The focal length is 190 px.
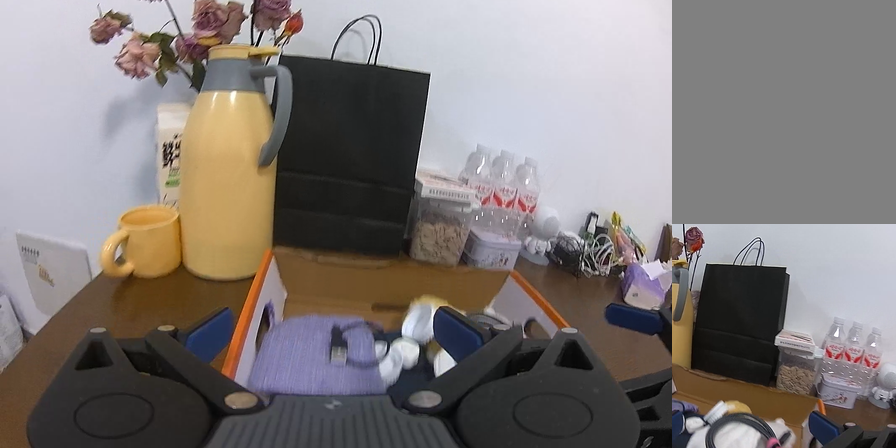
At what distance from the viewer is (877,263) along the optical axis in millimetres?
564

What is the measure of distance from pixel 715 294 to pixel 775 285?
7.14 inches

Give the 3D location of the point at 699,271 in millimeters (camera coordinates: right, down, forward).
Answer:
(-302, -250, 643)

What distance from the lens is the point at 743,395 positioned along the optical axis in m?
0.357

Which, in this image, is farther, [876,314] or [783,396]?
[876,314]

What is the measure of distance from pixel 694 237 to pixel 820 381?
1.750ft

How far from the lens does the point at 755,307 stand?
0.520 m

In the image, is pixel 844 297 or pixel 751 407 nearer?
pixel 751 407

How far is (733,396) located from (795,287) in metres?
0.399

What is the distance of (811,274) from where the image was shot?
60.0 centimetres

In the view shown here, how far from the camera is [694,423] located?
0.771 feet

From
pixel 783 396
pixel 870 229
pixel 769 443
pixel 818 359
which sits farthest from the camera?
pixel 870 229

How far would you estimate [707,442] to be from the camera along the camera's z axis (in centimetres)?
17.8

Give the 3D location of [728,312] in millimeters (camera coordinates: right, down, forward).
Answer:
(-157, -69, 536)

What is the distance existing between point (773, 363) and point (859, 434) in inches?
17.79

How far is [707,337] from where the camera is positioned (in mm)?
547

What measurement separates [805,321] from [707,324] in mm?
307

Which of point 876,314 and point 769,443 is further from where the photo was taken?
point 876,314

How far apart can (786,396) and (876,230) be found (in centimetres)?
62.4

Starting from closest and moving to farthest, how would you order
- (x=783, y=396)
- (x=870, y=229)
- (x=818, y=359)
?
1. (x=783, y=396)
2. (x=818, y=359)
3. (x=870, y=229)

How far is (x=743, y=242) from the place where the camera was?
0.612 m

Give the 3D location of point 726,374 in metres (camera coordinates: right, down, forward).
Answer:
(-0.170, 0.112, 0.544)

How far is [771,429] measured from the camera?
0.232 m
